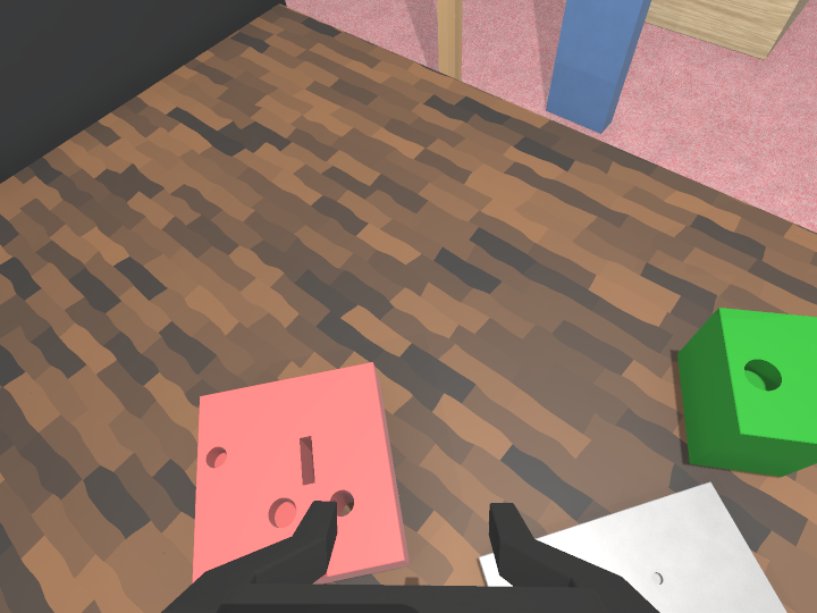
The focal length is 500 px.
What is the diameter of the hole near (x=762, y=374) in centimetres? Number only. 2.2
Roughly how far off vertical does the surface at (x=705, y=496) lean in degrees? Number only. 90
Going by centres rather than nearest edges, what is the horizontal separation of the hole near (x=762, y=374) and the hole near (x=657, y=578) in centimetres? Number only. 13.3
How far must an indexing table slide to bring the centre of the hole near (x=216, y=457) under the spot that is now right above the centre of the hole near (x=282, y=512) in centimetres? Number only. 6.4
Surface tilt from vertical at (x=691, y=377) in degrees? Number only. 0
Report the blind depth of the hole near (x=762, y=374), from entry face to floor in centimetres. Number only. 1.8
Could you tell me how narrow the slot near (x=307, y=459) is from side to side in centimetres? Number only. 0.9
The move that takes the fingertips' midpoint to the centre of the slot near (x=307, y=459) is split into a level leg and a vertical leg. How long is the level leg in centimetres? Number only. 10.6
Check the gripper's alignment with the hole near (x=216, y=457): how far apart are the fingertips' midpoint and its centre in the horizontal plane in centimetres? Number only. 16.5
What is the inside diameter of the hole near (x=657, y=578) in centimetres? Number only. 0.7
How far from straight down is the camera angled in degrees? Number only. 31
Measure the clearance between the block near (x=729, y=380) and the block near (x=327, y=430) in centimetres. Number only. 21.5
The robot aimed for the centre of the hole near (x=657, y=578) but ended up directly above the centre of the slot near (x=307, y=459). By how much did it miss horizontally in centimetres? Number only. 24.1
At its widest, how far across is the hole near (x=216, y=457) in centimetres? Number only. 1.5
